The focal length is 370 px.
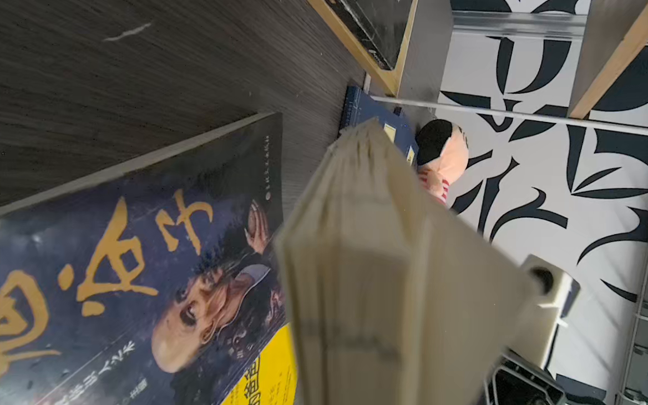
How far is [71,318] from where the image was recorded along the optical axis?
0.150 m

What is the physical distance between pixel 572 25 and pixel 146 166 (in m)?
0.851

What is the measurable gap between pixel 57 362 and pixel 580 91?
1.140 feet

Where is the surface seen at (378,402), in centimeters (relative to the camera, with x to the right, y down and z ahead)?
(1.2, 4.0, 8.0)

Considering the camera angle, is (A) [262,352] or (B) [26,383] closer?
(B) [26,383]

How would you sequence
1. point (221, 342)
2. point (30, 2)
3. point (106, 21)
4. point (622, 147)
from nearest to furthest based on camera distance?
point (30, 2) → point (106, 21) → point (221, 342) → point (622, 147)

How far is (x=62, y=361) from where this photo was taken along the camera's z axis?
5.88 inches

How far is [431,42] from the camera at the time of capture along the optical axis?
0.631 m

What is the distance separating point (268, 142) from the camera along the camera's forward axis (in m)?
0.240

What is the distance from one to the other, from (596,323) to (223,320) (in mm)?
759

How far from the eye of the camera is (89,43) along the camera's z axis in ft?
0.492

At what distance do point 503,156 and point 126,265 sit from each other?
0.773 metres

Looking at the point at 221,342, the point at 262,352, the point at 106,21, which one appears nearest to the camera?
the point at 106,21

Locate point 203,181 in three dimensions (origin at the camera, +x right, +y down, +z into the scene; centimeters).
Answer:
(-6.1, -1.1, 19.9)

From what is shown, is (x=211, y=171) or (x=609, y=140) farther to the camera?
(x=609, y=140)

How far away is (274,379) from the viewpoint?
31.9 cm

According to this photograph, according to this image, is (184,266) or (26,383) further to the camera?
(184,266)

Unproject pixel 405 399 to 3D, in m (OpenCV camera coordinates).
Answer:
(0.019, 0.042, 0.085)

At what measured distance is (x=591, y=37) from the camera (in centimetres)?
25.9

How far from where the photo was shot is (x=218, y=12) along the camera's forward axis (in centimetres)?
20.1

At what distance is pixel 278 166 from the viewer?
257 mm

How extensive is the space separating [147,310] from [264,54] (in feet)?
0.511
